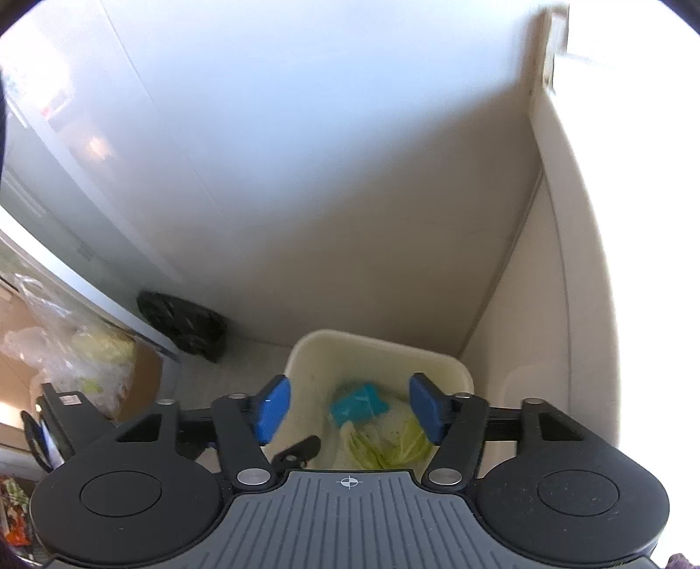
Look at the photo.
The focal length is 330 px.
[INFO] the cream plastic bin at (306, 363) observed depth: 400 millimetres
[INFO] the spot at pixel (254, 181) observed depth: 285 millimetres
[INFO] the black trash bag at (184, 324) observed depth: 811 millimetres
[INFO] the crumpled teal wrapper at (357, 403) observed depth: 468 millimetres
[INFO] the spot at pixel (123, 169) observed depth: 298 millimetres
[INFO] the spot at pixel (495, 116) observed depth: 169 millimetres
